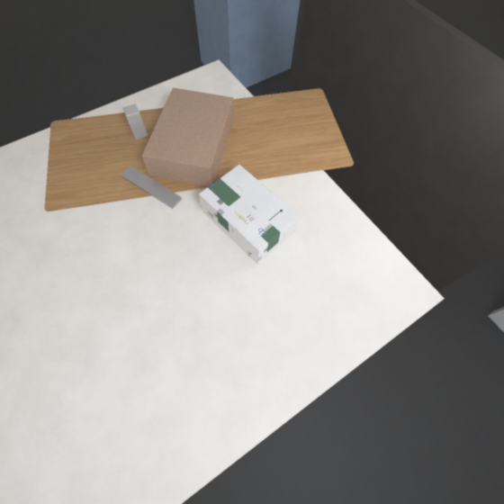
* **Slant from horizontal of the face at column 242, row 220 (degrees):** 0 degrees
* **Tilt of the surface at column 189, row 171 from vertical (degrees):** 0 degrees
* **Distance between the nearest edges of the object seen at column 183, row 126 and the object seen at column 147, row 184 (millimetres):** 7 mm
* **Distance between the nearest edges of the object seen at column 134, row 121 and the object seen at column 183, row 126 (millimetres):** 43 mm
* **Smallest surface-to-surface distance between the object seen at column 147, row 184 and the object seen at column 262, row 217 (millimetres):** 54 mm
